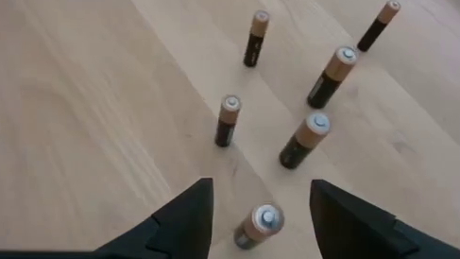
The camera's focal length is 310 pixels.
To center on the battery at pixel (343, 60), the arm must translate right.
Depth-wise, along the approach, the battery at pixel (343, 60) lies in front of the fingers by 0.081 m.
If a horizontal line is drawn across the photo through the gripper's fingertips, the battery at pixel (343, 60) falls above it.
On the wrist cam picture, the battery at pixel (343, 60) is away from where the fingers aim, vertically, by 0.034 m up.
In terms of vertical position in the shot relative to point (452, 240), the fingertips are further up.
